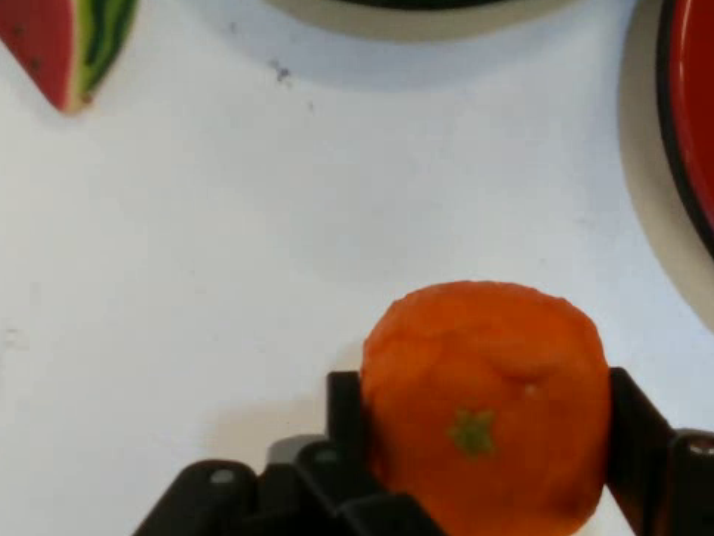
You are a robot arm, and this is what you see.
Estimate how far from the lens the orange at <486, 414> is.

About 156 millimeters.

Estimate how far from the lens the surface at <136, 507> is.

About 342 millimeters.

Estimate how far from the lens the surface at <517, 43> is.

About 338 millimeters.

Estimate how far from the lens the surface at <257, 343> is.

About 342 millimeters.

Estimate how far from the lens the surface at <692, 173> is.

About 292 millimeters.

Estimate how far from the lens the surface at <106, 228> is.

About 357 millimeters.

